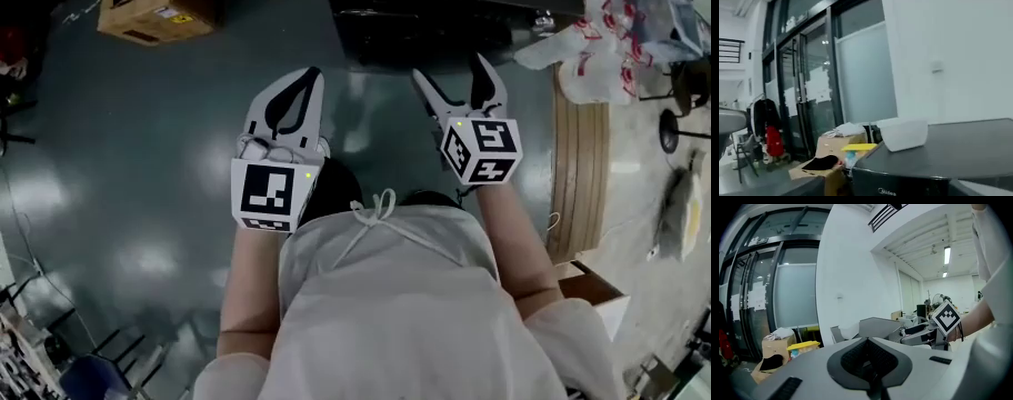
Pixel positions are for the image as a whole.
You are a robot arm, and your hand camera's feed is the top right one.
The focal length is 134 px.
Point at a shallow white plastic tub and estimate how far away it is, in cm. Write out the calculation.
Pixel: (905, 134)
Endpoints: (882, 137), (927, 128)
Apparent size = sqrt((927 - 882)**2 + (137 - 128)**2) = 46 px
Real size ~ 14.9 cm
Distance = focal length * real size / apparent size = 134 * 14.9 / 46 = 43.4 cm
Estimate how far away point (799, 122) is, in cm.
216.6
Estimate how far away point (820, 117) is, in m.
2.06
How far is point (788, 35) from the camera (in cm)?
206.6
